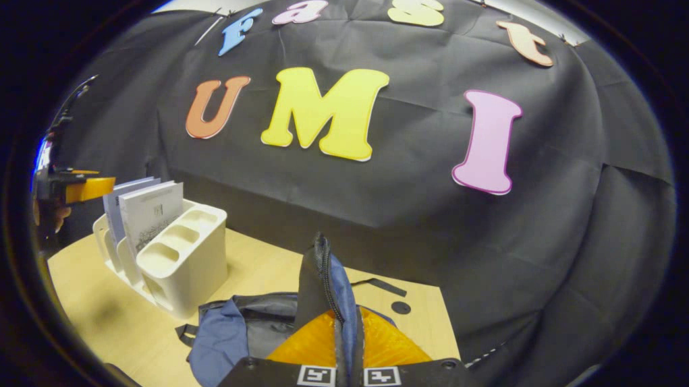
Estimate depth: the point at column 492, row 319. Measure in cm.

48.8

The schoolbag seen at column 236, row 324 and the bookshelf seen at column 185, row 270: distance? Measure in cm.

14.6

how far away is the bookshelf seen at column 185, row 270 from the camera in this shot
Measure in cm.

29.6

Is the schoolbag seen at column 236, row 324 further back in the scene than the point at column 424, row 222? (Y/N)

N.

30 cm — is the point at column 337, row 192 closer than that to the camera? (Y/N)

N.

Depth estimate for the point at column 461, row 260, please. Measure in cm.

54.2

